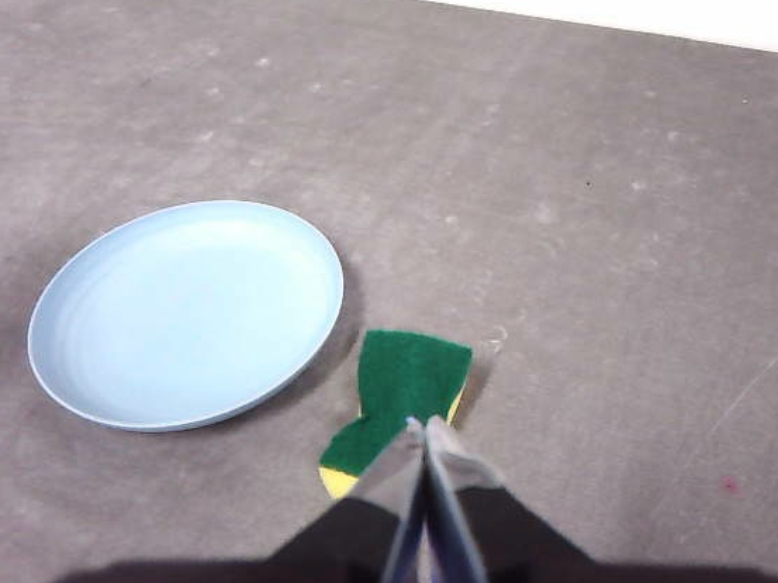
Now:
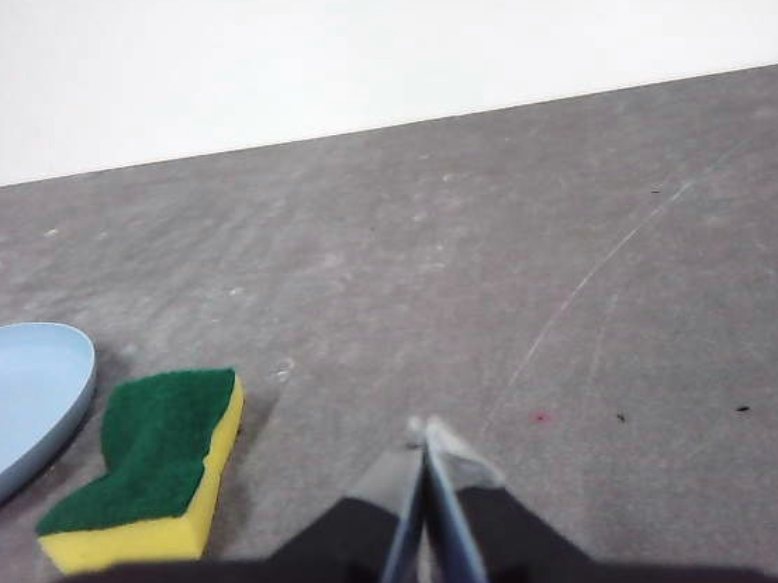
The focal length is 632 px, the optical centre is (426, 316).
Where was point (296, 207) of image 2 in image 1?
[510, 121]
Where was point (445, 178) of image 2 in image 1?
[670, 136]
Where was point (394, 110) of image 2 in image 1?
[628, 13]
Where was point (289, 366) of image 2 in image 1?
[502, 336]
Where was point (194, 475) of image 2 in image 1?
hidden
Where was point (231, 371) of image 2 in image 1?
[467, 348]
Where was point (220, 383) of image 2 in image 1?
[458, 360]
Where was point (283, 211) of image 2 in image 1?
[497, 123]
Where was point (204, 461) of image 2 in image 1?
hidden
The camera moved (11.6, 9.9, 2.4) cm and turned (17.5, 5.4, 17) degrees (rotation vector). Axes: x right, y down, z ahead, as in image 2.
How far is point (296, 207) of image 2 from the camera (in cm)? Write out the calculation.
Match in image 1: (510, 121)
Lens distortion: small
Corrected for the turn = (510, 121) rotated by (-17.5, -5.4, -17) degrees = (418, 311)
Disparity in x = 418 - 296 = 122 px
Pixels from centre = 418 - 426 = -8 px
Depth = (focal length * move right - pixels from centre * move ahead) / disparity = (632 * 11.6 - (-8) * 2.4) / 122 = (7331.2 - (-19.2)) / 122 = 7350.4 / 122 = 60.2 cm
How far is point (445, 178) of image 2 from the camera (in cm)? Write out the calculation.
Match in image 1: (670, 136)
Lens distortion: small
Corrected for the turn = (670, 136) rotated by (-17.5, -5.4, -17) degrees = (563, 284)
Disparity in x = 563 - 445 = 118 px
Pixels from centre = 563 - 426 = 137 px
Depth = (focal length * move right - pixels from centre * move ahead) / disparity = (632 * 11.6 - 137 * 2.4) / 118 = (7331.2 - 328.8) / 118 = 7002.4 / 118 = 59.3 cm
